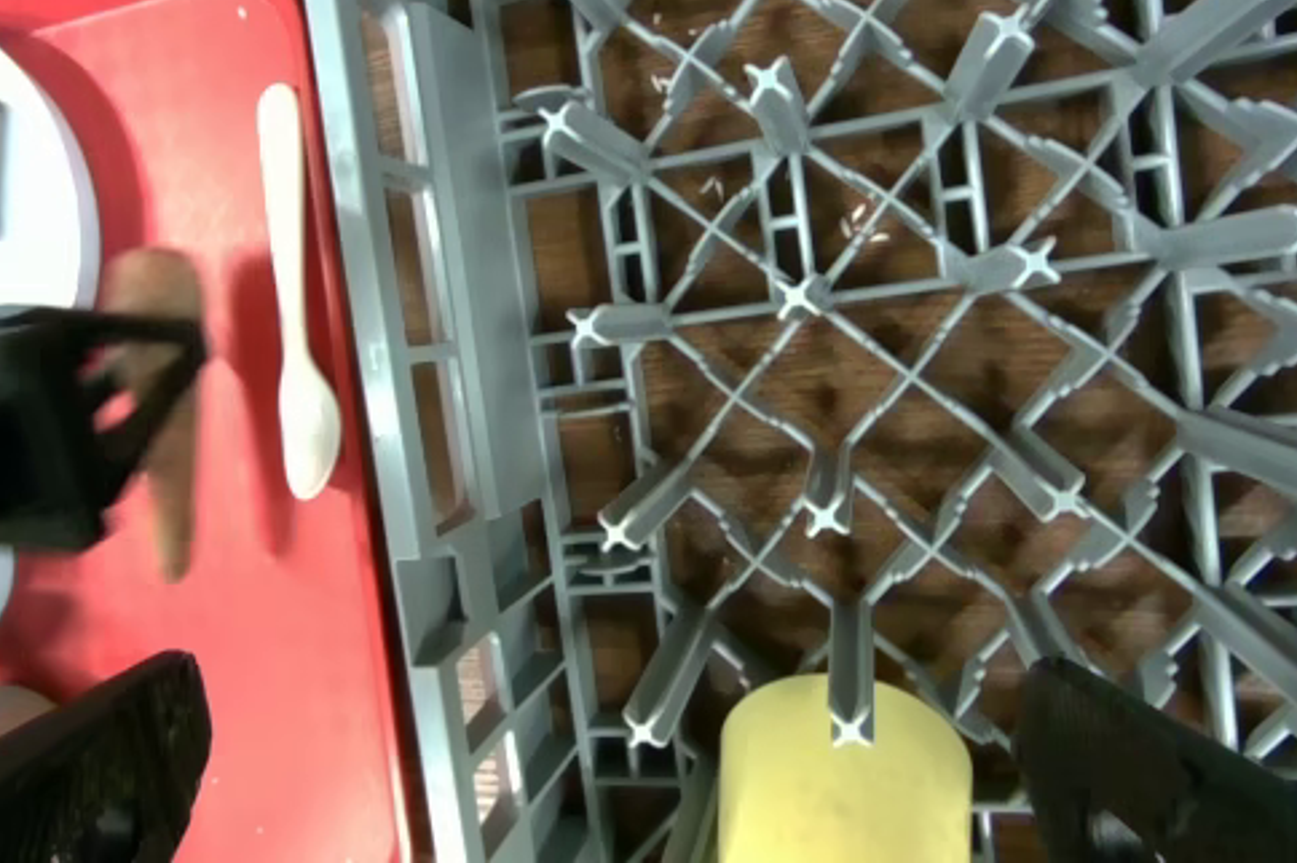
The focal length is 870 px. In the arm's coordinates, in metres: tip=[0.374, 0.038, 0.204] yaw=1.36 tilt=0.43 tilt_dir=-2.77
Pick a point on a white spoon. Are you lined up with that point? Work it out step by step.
White spoon: at (312, 432)
Spot straight below the gripper: (764, 439)
Error right in the picture ≈ -0.171 m
Error up in the picture ≈ -0.004 m
Picture right, in the arm's axes = (cos(yaw), sin(yaw)) = (cos(1.36), sin(1.36)) = (0.209, 0.978)
Picture up, in the arm's axes = (-sin(yaw), cos(yaw)) = (-0.978, 0.209)
Move = error right * picture right + error up * picture up = -0.171 * (0.209, 0.978) + (-0.004) * (-0.978, 0.209) = (-0.032, -0.168) m
Target = tip + move = (0.374, 0.038) + (-0.032, -0.168) = (0.342, -0.130) m
Distance to move = sqrt((-0.032)^2 + (-0.168)^2) = 0.171 m
Lined up (within 0.02 m)? 0.171 >= 0.02, so no
